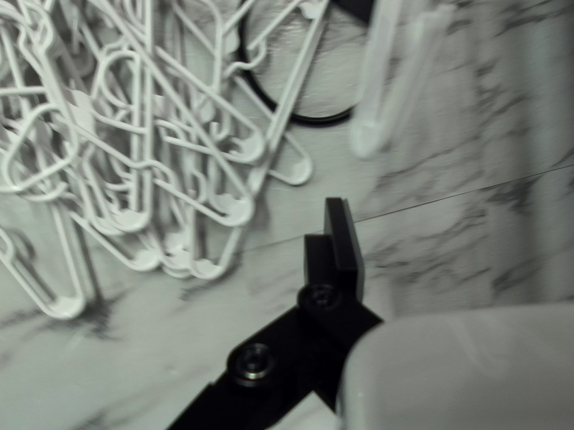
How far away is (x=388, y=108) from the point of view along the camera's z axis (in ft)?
1.681

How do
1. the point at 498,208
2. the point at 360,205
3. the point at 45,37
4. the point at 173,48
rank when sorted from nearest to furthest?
1. the point at 45,37
2. the point at 173,48
3. the point at 360,205
4. the point at 498,208

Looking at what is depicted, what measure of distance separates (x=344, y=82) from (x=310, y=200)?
0.138 meters

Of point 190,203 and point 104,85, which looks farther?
point 190,203

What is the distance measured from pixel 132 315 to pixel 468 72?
48.3 cm

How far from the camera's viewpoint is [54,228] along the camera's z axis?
0.420 meters

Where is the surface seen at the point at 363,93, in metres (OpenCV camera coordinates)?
(0.087, -0.139, 0.500)

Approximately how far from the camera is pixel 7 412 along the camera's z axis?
437mm

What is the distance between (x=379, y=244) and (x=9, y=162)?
1.320ft

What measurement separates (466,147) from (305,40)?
24.8 centimetres

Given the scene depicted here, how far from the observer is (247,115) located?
0.462m

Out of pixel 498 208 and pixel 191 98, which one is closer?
pixel 191 98

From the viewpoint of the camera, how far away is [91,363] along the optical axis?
45.5cm

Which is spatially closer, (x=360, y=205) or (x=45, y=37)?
(x=45, y=37)

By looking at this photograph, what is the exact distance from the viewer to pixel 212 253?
0.476 meters

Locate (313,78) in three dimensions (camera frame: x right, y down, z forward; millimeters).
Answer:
(29, -150, 479)

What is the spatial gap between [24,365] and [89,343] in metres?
0.063

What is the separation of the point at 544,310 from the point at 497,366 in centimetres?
1.8

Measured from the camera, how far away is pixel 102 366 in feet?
1.506

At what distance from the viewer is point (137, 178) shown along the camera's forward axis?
0.434m

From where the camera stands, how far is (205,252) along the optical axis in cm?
47.3

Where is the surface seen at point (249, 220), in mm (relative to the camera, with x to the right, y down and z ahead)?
(-41, 6, 482)

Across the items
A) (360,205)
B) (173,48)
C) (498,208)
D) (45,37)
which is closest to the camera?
(45,37)
